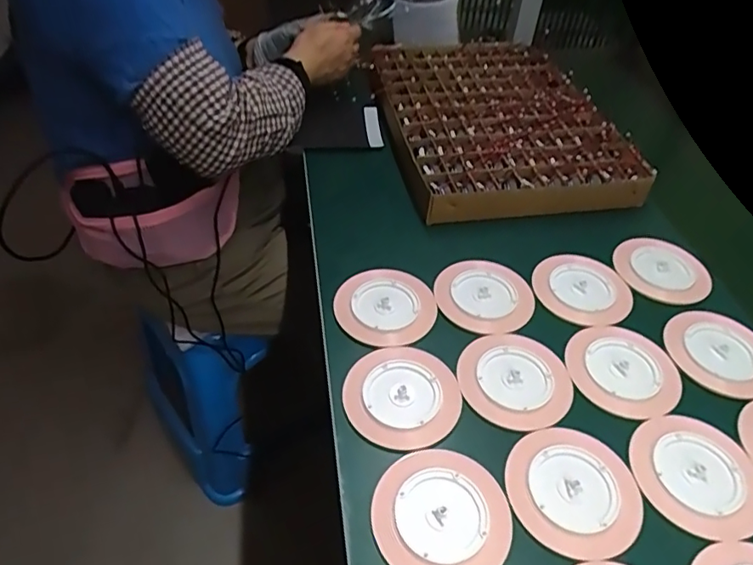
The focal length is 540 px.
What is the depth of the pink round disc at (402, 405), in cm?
47.0
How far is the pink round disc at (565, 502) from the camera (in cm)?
41.7
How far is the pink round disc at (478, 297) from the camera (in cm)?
56.5
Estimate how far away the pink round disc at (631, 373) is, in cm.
50.3
